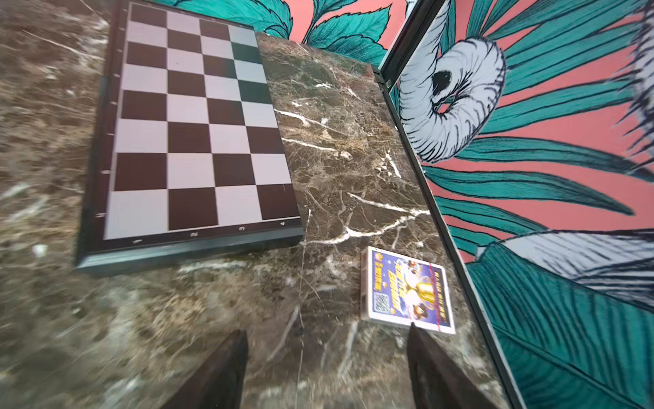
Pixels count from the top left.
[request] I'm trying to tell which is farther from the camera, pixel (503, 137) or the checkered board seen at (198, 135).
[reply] Pixel (503, 137).
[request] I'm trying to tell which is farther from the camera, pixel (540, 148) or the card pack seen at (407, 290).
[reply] Pixel (540, 148).
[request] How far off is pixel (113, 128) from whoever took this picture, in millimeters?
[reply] 168mm.
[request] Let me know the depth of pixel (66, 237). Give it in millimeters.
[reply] 154mm.
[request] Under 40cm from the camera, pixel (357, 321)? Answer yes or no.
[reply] Yes.
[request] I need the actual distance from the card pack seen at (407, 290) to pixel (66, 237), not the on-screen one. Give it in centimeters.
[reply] 26.2cm.
